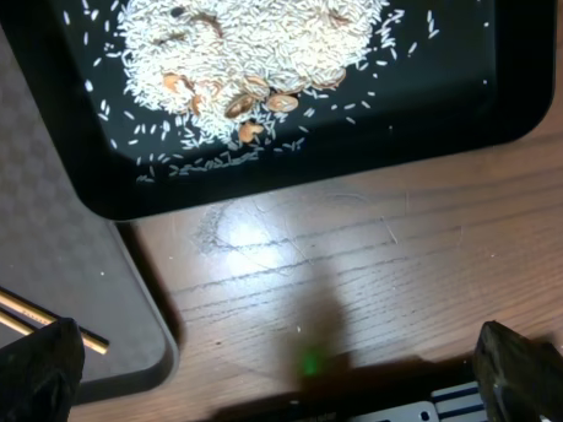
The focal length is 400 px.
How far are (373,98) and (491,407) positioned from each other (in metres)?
0.194

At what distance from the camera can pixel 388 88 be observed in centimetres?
24.4

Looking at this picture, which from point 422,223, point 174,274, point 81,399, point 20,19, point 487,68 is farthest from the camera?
point 81,399

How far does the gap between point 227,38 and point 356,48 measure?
0.076 metres

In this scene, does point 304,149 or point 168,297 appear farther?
point 168,297

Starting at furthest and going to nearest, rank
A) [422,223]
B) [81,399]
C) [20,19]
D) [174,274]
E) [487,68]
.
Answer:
1. [81,399]
2. [174,274]
3. [422,223]
4. [487,68]
5. [20,19]

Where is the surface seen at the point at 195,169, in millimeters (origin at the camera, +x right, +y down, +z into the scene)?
(-58, -28, 267)

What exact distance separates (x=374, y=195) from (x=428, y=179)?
37 millimetres

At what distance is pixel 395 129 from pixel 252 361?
22.2 centimetres

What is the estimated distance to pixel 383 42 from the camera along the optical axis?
233mm

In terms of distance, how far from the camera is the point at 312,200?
0.914 feet

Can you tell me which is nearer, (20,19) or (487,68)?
(20,19)

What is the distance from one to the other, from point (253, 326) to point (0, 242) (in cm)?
20.4

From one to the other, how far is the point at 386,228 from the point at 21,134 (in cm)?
25.9

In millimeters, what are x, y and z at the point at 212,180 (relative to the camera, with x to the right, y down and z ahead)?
(-45, -20, 260)

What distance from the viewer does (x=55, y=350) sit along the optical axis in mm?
84

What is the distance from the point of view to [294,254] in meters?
0.296

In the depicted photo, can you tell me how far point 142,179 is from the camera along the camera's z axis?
0.271 metres

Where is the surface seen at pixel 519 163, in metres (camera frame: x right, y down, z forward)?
(0.157, -0.031, 0.264)

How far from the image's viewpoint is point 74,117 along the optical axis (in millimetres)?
241

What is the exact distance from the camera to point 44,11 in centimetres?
22.6

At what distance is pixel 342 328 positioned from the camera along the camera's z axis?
32.3cm

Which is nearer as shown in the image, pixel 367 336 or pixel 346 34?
pixel 346 34
